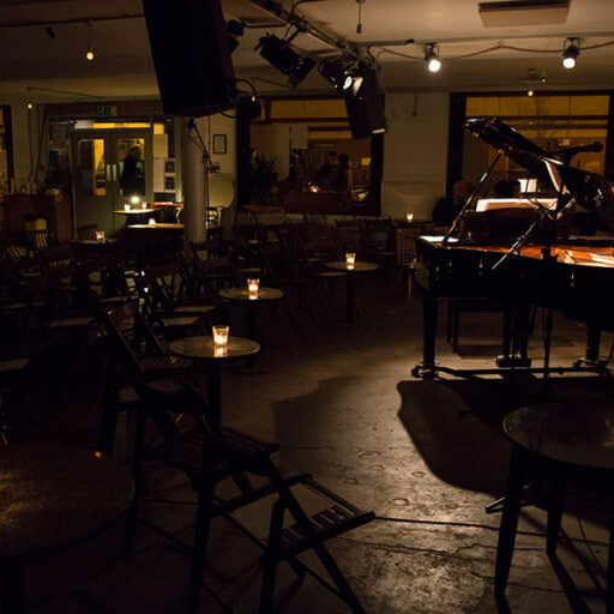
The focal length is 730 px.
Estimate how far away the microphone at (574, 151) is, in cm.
361.3
